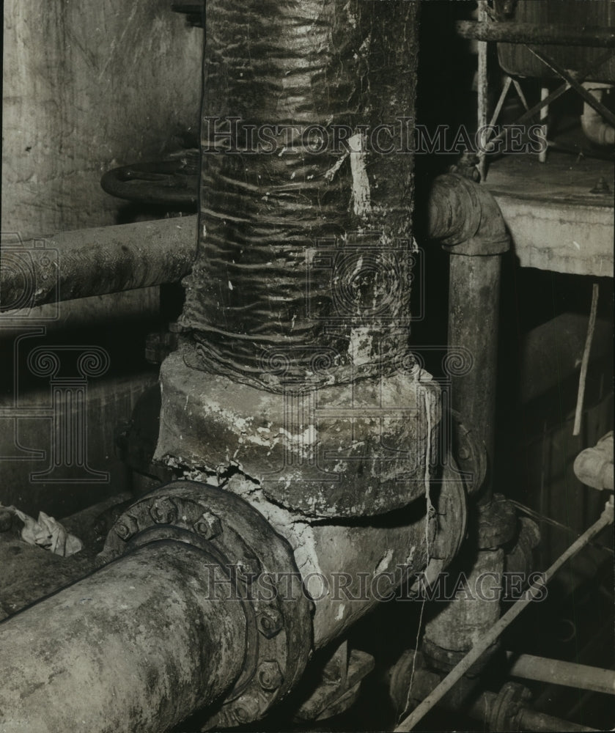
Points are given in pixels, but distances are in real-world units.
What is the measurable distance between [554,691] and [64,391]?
3.26m

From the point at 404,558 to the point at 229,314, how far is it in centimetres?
76

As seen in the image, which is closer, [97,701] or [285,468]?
[97,701]

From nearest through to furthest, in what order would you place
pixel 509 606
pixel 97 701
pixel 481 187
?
1. pixel 97 701
2. pixel 481 187
3. pixel 509 606

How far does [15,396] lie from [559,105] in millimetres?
3558

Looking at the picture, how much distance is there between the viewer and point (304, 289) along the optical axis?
199 cm

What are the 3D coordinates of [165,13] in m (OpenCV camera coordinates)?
(-0.50, -1.25, 3.36)

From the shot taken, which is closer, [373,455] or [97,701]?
[97,701]

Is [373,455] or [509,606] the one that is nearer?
[373,455]

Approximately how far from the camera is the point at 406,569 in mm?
2355

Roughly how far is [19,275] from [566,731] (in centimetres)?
239

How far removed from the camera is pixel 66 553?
2.93m

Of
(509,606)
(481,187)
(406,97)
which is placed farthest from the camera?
(509,606)

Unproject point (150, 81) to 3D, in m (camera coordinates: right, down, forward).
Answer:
(-0.56, -1.01, 3.38)

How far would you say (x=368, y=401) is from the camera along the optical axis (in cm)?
209

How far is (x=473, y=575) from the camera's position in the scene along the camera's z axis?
132 inches

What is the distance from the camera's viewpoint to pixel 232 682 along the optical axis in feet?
6.42

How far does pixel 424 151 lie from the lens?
3.57m

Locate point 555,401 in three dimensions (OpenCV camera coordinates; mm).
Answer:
(1372, 192, 5250)

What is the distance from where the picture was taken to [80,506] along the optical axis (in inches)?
138

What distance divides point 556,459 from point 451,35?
2785 millimetres

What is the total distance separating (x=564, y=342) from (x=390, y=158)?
3197mm

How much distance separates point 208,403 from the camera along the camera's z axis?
2.07 m
